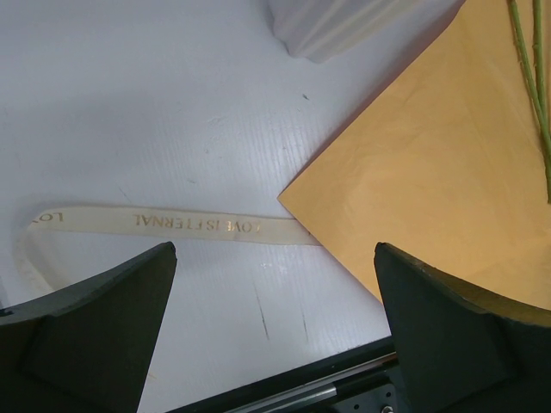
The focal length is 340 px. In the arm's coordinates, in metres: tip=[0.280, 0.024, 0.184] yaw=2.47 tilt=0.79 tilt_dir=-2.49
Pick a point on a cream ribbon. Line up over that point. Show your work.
Cream ribbon: pixel (172, 222)
Spot straight below the gripper: (230, 207)
Offset right in the picture ≈ -0.052 m
Offset up in the picture ≈ -0.012 m
Picture right, in the arm's axes = (cos(yaw), sin(yaw)) = (cos(2.47), sin(2.47)) = (-0.783, 0.622)
Picture up, in the arm's axes = (-sin(yaw), cos(yaw)) = (-0.622, -0.783)
Move = offset right × picture right + offset up × picture up = -0.052 × (-0.783, 0.622) + (-0.012) × (-0.622, -0.783) = (0.048, -0.023) m
Target = tip + move = (0.280, 0.024) + (0.048, -0.023) = (0.328, 0.001) m
Distance to move = √(0.048² + (-0.023)²) = 0.053 m
Lined up already (within 0.02 m)? 0.053 ≥ 0.02, so no
